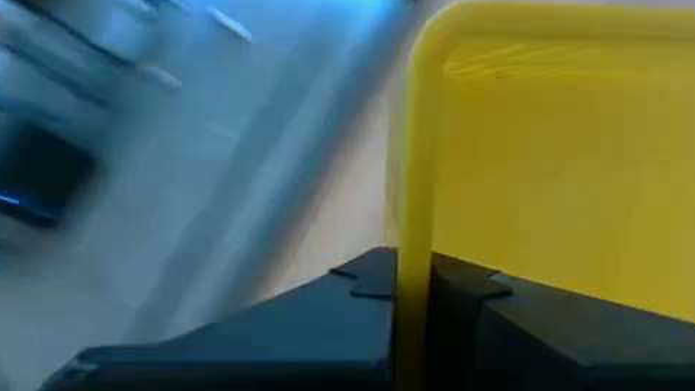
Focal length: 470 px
How far away from the viewer does the spot at (x=330, y=22) sit?
Answer:
7.4 feet
What depth would a depth sensor at the camera report for the spot at (x=45, y=349)?
Answer:
6.9 feet
What's the spatial distance between the spot at (x=666, y=301) and the thin yellow wall seen at (x=410, y=218)?
Answer:
0.4 feet
